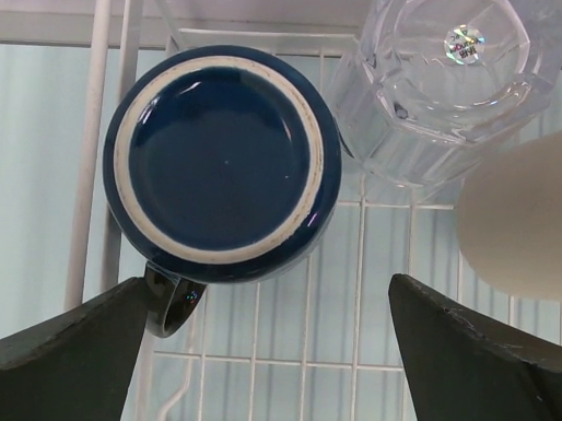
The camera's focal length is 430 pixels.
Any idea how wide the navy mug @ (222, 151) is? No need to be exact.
8 cm
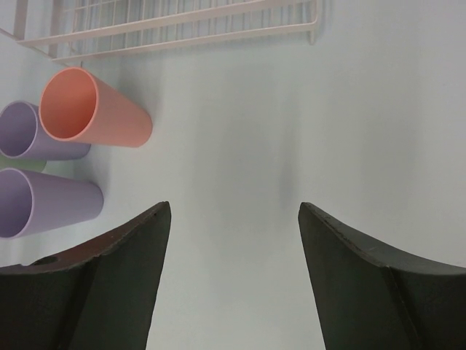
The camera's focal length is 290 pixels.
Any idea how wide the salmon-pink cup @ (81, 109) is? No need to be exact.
7 cm
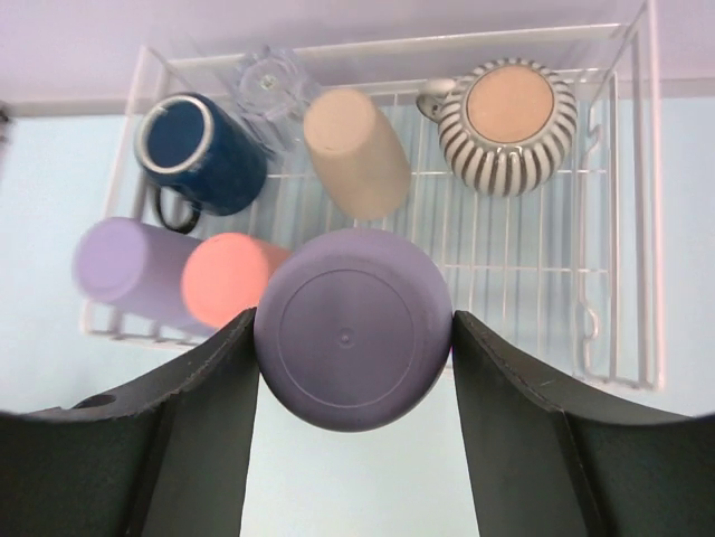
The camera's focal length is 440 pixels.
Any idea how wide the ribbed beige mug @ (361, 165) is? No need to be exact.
6 cm
